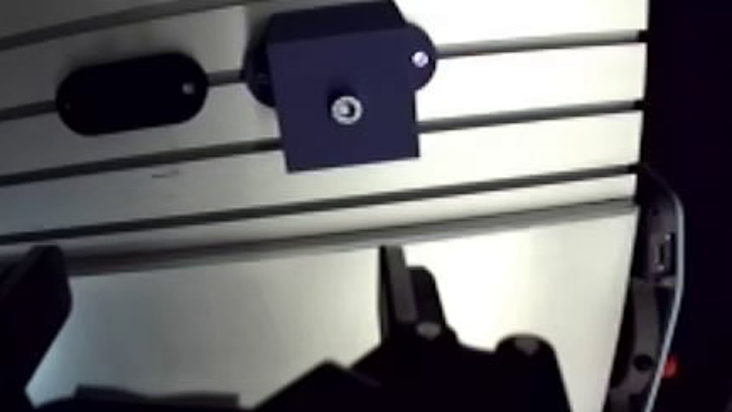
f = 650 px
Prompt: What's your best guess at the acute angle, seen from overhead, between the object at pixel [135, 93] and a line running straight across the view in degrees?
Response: 3°

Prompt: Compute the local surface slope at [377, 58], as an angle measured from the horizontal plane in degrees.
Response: 1°

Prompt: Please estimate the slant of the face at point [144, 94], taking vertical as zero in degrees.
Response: 68°

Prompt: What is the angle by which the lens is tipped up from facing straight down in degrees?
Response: 30°

